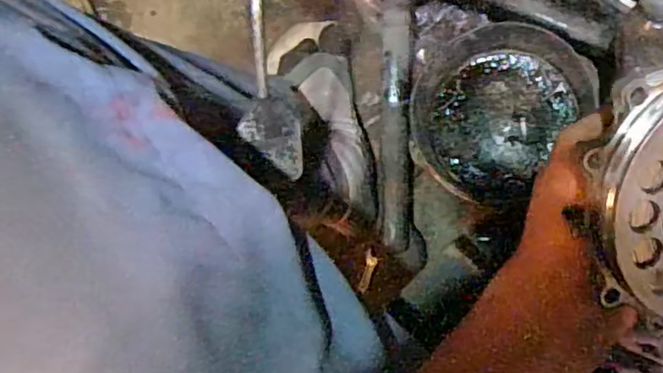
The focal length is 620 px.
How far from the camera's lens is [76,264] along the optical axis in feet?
0.972

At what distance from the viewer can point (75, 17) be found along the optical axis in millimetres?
370

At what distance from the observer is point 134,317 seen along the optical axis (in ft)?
1.005

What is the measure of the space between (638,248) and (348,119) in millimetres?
457

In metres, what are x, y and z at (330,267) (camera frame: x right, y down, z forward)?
(0.002, 0.049, 0.392)

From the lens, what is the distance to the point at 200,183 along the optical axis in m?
0.336

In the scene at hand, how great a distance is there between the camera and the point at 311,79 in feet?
2.330

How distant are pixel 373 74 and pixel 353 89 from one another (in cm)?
3.2

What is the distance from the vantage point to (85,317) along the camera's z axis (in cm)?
29.9

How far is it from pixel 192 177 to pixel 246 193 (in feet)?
0.104

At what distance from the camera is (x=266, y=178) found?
0.445 m

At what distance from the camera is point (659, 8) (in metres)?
0.461

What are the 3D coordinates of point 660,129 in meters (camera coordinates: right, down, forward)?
(0.129, -0.022, 0.224)

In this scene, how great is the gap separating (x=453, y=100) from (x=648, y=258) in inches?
18.75

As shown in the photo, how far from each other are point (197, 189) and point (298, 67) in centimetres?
40.4

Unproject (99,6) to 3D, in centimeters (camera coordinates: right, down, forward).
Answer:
(-29.4, -23.6, 83.8)

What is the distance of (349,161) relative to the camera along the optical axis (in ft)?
2.074
